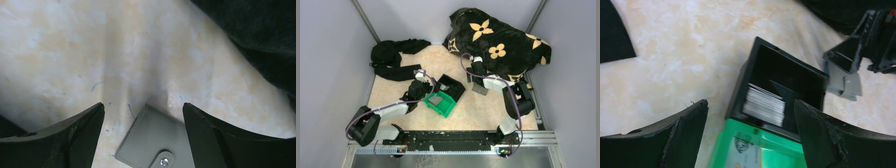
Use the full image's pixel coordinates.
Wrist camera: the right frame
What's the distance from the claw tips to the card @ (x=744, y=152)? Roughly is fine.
The straight-line distance between the gripper tips and the card @ (x=744, y=152) is 10 cm.
